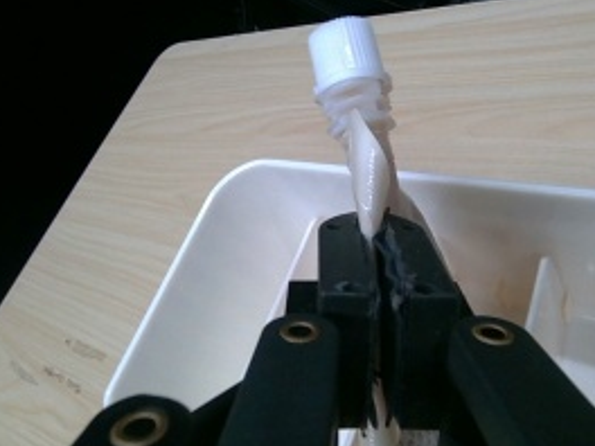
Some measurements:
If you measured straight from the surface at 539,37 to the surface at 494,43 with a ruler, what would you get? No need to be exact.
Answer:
0.03 m
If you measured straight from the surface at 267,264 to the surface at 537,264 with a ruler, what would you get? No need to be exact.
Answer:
0.12 m
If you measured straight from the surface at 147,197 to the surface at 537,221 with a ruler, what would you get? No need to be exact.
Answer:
0.32 m
